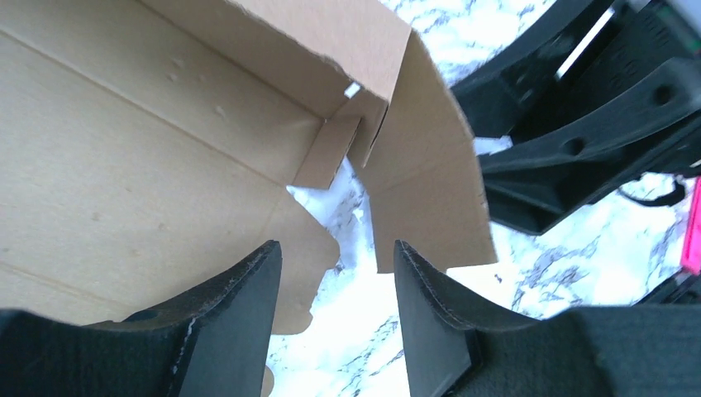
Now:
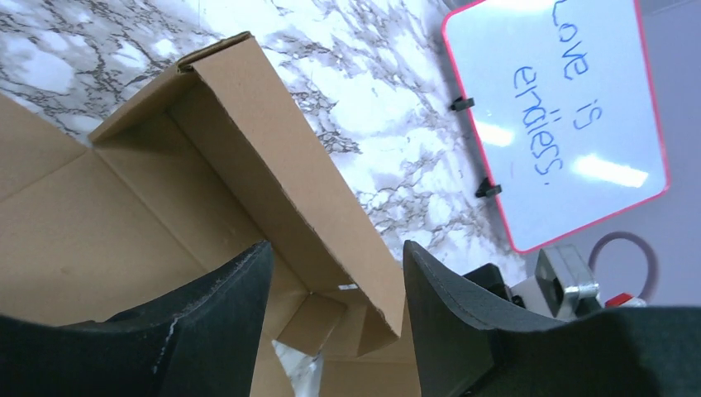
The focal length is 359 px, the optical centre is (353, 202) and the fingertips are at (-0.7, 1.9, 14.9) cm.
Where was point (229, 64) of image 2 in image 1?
out of view
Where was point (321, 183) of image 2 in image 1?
out of view
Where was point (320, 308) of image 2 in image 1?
[334, 134]
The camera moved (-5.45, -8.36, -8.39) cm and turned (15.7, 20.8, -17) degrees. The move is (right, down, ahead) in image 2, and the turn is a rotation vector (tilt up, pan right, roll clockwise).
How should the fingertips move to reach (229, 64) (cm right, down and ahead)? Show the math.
Same point in image 1: out of view, so can't triangulate
Depth: about 15.5 cm
Right of the camera = (x - centre x) * depth / focal length = (229 - 353) * 15.5 / 359 = -5.4 cm
Down from the camera = (y - centre y) * depth / focal length = (64 - 202) * 15.5 / 359 = -6.0 cm
From the fingertips = (right, down, depth) - fingertips = (-5.4, -6.0, 15.5) - (-0.7, 1.9, 14.9) = (-4.7, -7.9, 0.6) cm
If I closed now, would that point be between the fingertips? no
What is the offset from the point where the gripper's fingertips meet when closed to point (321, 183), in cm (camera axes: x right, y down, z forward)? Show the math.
Same point in image 1: out of view, so can't triangulate
Depth: about 19.1 cm
Right of the camera = (x - centre x) * depth / focal length = (321 - 353) * 19.1 / 359 = -1.7 cm
Down from the camera = (y - centre y) * depth / focal length = (183 - 202) * 19.1 / 359 = -1.0 cm
From the fingertips = (right, down, depth) - fingertips = (-1.7, -1.0, 19.1) - (-0.7, 1.9, 14.9) = (-1.0, -2.9, 4.2) cm
If I closed now, would that point be between the fingertips? no
